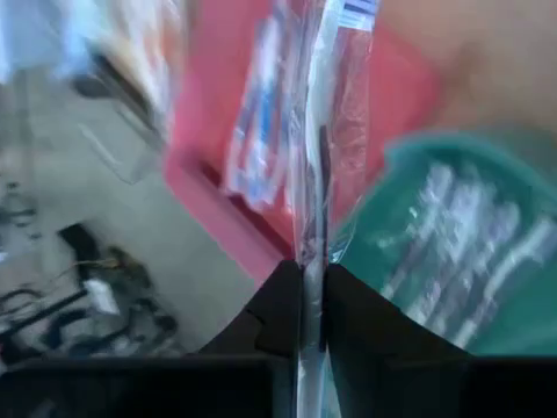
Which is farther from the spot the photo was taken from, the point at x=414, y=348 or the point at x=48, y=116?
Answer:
the point at x=48, y=116
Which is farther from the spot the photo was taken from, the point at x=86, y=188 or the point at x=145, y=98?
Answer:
the point at x=86, y=188
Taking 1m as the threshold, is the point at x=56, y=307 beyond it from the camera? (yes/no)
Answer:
yes
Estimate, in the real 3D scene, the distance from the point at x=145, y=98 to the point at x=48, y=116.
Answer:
approx. 2.79m
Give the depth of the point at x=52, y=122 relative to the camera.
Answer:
approx. 2.74m
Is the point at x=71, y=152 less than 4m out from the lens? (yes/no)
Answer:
yes
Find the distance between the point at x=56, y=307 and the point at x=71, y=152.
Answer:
approx. 1.22m
